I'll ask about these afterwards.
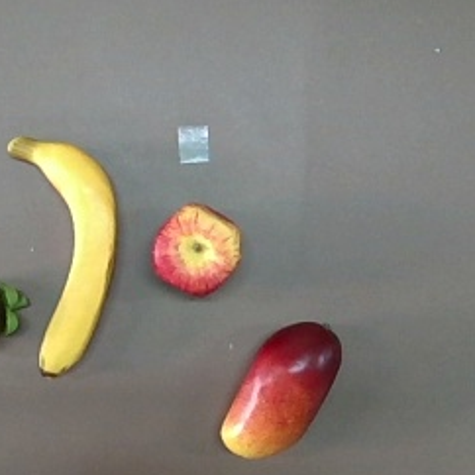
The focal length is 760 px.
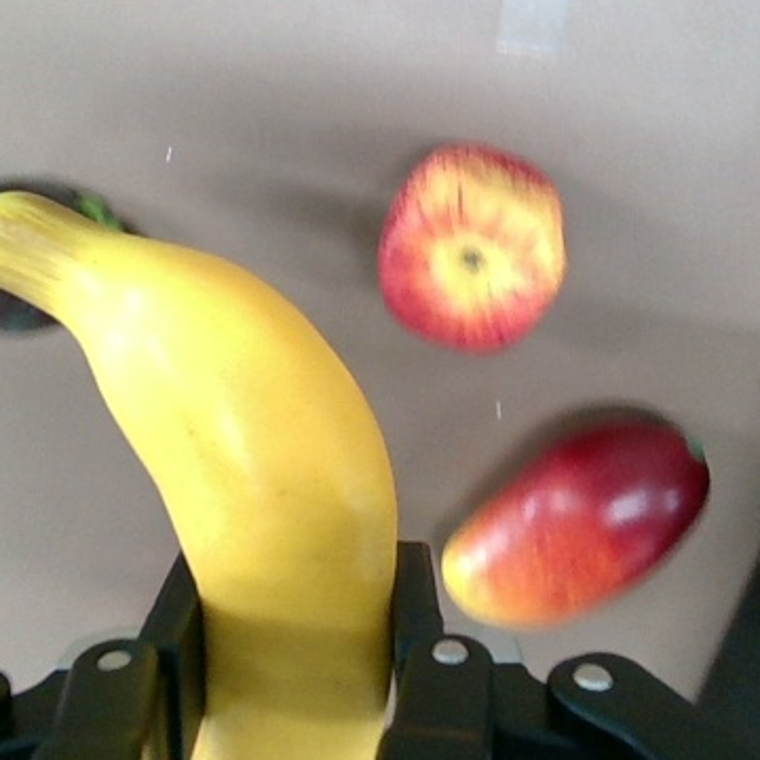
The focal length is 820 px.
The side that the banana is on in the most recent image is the left.
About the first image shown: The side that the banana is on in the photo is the left.
